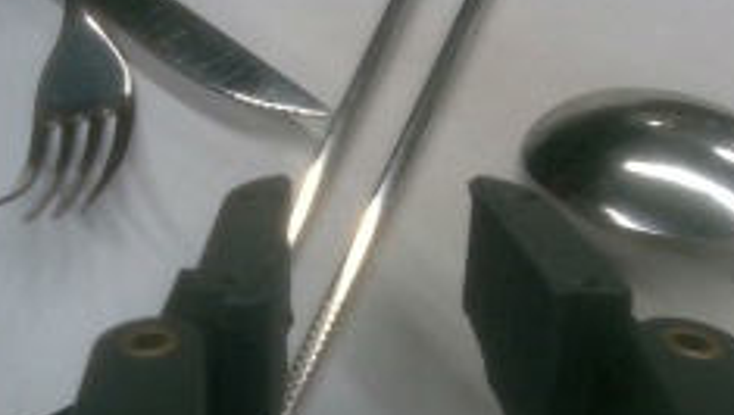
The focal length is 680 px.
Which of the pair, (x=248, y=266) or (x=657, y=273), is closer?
(x=248, y=266)

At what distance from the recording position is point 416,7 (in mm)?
167

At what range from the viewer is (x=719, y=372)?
0.214 feet

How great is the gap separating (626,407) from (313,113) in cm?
9.4

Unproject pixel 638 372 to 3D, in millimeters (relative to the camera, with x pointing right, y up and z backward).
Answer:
(26, -16, -67)

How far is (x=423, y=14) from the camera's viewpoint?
0.165 m

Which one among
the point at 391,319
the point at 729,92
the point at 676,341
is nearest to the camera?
the point at 676,341

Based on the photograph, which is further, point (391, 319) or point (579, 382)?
point (391, 319)

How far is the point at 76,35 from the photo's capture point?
0.162m

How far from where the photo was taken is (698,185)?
0.129 meters

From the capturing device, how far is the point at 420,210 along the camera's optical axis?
0.140 metres

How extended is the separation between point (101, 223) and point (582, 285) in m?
0.104

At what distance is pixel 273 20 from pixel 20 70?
64 millimetres

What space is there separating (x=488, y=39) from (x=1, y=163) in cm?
11.6

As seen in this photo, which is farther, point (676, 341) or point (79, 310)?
point (79, 310)

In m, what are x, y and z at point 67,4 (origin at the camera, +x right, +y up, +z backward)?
(-0.077, 0.052, -0.167)

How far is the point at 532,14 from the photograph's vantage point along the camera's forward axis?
16.5 cm

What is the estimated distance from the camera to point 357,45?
0.162 metres

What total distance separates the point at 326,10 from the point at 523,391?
11.6 centimetres

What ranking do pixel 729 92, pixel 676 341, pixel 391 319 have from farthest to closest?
pixel 729 92 → pixel 391 319 → pixel 676 341

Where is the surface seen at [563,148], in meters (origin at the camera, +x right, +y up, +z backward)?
(0.039, 0.012, -0.140)

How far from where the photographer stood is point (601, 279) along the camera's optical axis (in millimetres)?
74

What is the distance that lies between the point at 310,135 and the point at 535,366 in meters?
0.086
